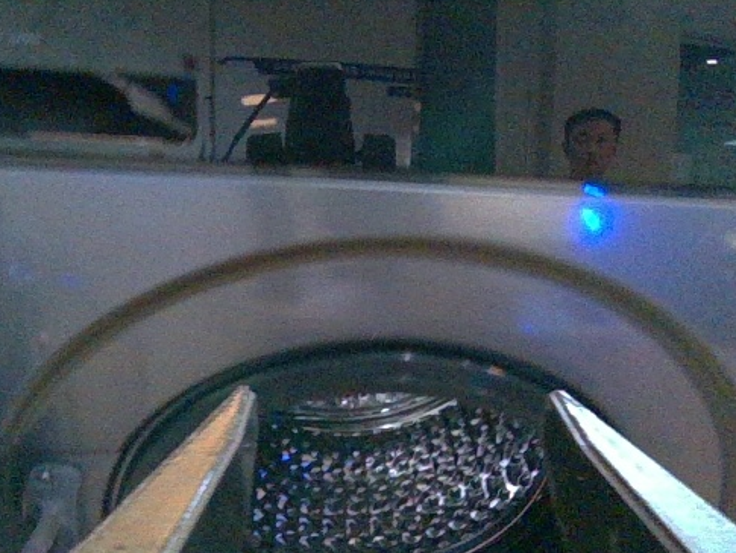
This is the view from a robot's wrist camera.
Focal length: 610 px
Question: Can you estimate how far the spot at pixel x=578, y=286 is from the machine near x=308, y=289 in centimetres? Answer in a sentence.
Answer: It comes to 13.1 centimetres.

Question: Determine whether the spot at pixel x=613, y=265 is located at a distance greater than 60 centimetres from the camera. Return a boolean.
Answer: False

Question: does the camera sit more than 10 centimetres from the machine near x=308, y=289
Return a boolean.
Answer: True

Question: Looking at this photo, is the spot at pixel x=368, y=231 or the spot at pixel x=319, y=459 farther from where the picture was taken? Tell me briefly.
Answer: The spot at pixel x=319, y=459.

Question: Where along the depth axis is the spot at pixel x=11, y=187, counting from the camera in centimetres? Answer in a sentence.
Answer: I'd estimate 24.7 centimetres.

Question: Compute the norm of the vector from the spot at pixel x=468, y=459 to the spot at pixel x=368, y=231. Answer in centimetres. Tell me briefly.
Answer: approx 46.5 centimetres

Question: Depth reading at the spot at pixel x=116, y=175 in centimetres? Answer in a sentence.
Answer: It's about 25.0 centimetres away.

